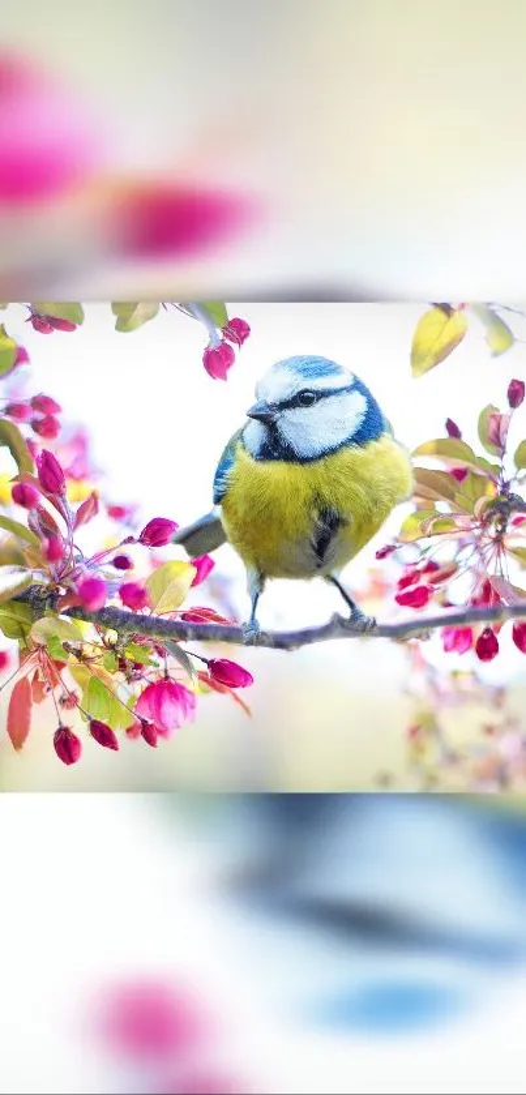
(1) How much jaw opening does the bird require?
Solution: 4.5cm
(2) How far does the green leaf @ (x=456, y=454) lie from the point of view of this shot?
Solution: 40.7cm
